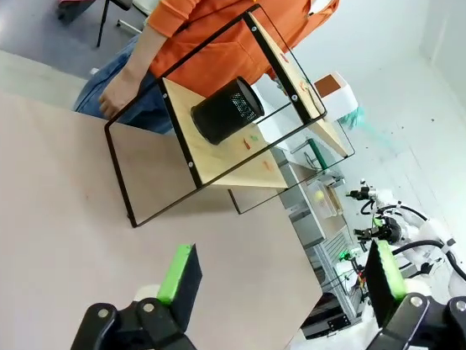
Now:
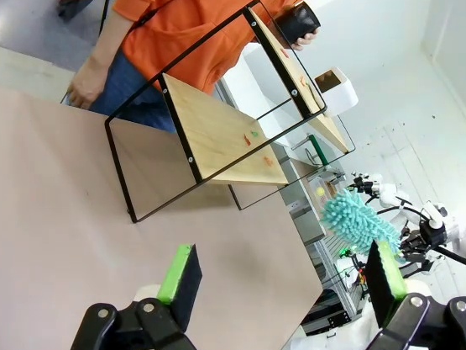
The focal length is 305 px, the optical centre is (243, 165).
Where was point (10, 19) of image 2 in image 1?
[10, 22]
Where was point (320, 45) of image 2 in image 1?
[317, 45]
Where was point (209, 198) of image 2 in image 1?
[209, 203]
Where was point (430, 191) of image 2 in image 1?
[429, 194]
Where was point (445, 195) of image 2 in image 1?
[444, 198]
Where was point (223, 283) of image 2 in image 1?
[223, 287]
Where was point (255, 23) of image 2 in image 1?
[255, 28]
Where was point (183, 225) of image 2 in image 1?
[183, 229]
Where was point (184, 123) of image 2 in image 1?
[184, 128]
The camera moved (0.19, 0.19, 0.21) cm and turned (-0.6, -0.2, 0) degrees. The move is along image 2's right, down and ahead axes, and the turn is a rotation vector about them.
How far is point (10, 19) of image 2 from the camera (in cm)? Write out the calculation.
Same point in image 1: (10, 22)
Lens distortion: too large to triangulate
Depth ≈ 108.5 cm
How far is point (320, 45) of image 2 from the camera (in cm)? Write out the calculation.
Same point in image 1: (317, 45)
Lens distortion: too large to triangulate
Depth ≈ 236.0 cm
